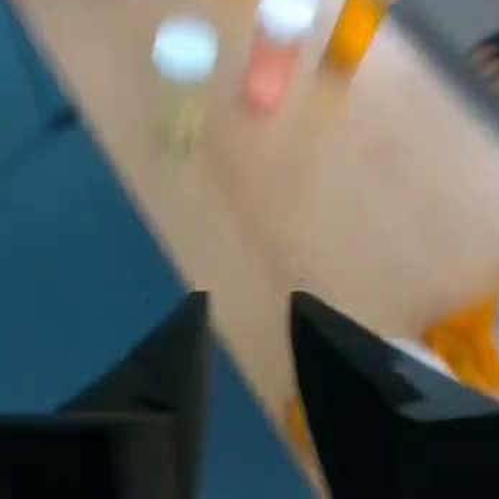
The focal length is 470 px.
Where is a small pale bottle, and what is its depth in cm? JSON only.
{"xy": [286, 9], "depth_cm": 21.0}
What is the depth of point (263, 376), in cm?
20.9
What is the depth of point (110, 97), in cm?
26.0
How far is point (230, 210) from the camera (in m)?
0.239
